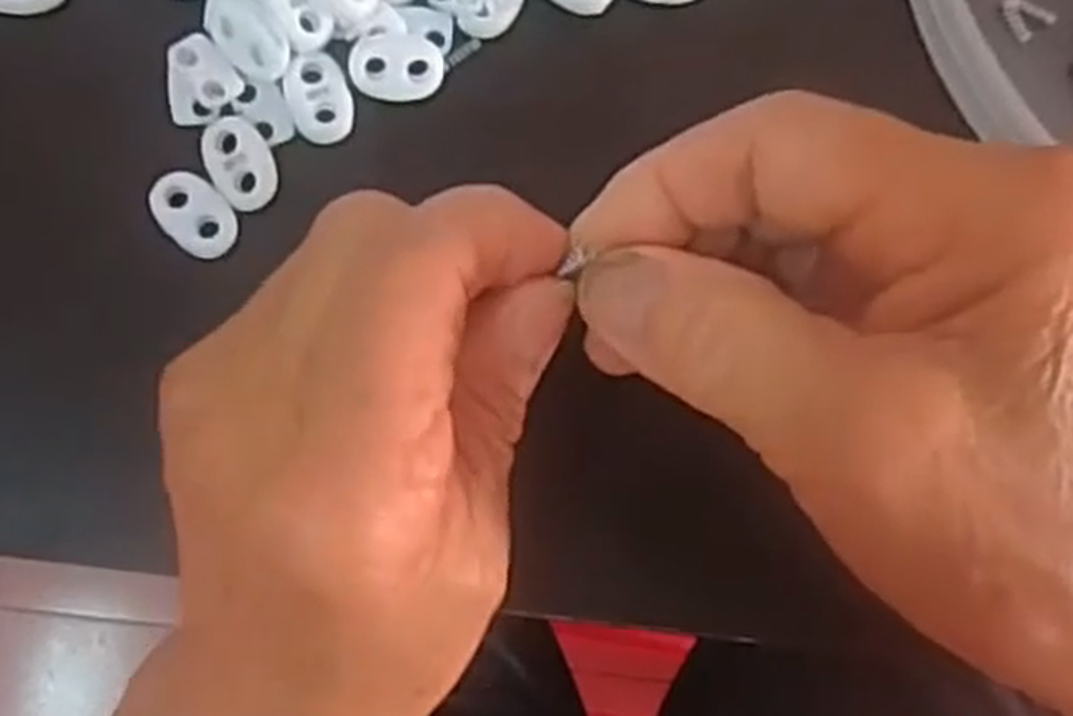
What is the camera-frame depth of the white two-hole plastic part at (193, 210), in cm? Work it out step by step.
Edge pixels: (156, 181), (230, 250)
Physical size parallel to the image plane ≈ 2.4 cm
Size in the image = √((230 − 156)² + (250 − 181)²) = 101 px
Focal length ≈ 1170 px
Depth = focal length × physical size / size in the image = 1170 × 2.4 / 101 = 27.8 cm
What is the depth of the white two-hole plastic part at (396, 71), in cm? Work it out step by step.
Edge pixels: (347, 66), (446, 66)
Physical size parallel to the image plane ≈ 2.4 cm
Size in the image = 446 − 347 = 99 px
Depth = focal length × physical size / size in the image = 1170 × 2.4 / 99 = 28.4 cm
